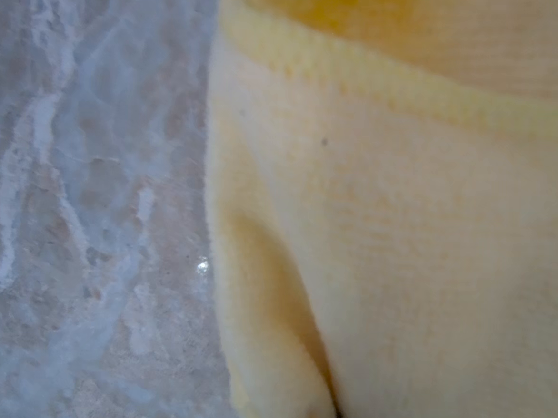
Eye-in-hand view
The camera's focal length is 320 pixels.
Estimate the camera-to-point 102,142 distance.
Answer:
That's 10.8 cm.
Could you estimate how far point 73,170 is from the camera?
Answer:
Roughly 11.5 cm.
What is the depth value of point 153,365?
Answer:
The depth is 12.5 cm.
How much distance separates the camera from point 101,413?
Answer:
Around 14.4 cm.
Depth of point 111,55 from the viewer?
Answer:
10.0 cm.
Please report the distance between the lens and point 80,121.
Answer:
Depth: 10.9 cm.
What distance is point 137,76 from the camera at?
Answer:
9.8 cm from the camera.
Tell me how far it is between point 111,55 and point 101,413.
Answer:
Roughly 13.4 cm in a straight line.
